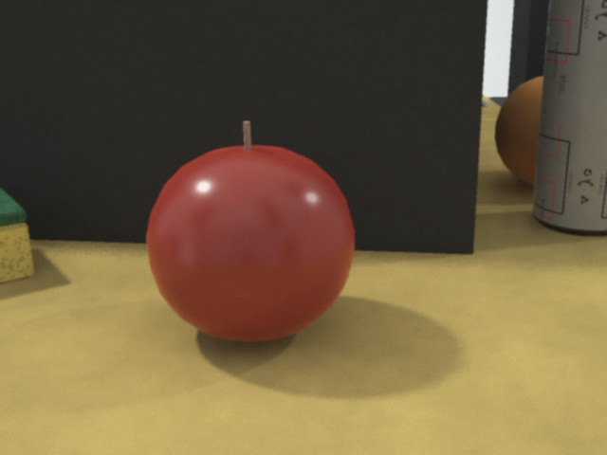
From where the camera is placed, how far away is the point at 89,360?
275mm

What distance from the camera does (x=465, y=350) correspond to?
0.28 meters

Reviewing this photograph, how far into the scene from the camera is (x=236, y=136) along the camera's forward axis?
1.210 feet

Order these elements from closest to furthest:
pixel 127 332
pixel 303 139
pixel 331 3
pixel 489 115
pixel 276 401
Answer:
pixel 276 401 → pixel 127 332 → pixel 331 3 → pixel 303 139 → pixel 489 115

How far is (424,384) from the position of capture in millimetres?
255

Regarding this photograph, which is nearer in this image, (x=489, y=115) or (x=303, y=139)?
(x=303, y=139)

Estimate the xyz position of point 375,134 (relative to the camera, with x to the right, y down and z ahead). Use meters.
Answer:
(0.034, -0.045, 0.359)

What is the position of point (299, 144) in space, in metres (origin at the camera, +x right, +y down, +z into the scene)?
(-0.002, -0.041, 0.366)

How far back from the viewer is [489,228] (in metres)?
0.41

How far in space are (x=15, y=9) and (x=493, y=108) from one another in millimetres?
519

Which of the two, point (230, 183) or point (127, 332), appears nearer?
point (230, 183)

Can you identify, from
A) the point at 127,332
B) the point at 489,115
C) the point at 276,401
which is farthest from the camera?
the point at 489,115

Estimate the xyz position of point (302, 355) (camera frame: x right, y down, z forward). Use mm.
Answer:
(-1, 47, 276)

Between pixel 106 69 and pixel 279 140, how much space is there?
92 millimetres

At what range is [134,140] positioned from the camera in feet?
1.24

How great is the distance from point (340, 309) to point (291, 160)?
7.6 cm

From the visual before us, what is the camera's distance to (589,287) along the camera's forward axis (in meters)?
0.33

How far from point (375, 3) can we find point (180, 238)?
15.5 centimetres

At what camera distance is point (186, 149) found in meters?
0.38

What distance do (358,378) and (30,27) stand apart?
0.24 m

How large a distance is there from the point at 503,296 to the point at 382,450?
0.13 meters

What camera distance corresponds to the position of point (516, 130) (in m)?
0.46

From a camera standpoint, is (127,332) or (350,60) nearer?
(127,332)
